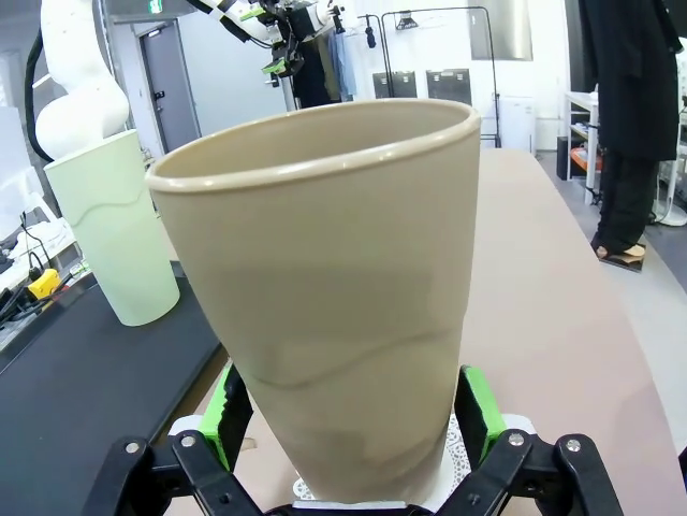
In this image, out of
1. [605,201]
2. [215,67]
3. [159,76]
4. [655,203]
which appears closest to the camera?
[605,201]

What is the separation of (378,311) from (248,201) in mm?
31

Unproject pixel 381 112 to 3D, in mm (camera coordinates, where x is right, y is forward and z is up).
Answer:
(10, 114, 48)

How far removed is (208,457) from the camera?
8.6 centimetres

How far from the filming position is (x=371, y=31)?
10.354 ft

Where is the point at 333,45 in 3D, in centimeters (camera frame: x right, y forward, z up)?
(-14.7, 322.2, 207.1)

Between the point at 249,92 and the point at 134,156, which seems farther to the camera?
the point at 249,92

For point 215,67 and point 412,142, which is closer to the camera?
point 412,142

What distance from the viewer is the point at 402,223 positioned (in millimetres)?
65

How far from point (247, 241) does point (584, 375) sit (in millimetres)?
217

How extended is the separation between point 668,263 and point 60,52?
253.2 cm

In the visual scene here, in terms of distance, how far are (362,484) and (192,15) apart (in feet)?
14.871

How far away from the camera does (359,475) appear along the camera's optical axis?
0.357 feet

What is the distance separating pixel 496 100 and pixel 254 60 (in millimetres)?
2433

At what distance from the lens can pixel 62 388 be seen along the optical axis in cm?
23.8

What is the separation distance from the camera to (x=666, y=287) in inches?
57.47

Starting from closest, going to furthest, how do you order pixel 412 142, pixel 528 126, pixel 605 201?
pixel 412 142 < pixel 605 201 < pixel 528 126

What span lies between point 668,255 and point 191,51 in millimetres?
4552

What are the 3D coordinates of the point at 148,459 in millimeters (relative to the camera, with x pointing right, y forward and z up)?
(-53, 85, -50)

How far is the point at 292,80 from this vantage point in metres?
3.431

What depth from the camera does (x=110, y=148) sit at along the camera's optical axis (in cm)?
23.8

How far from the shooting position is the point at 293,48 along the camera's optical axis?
21.66 inches
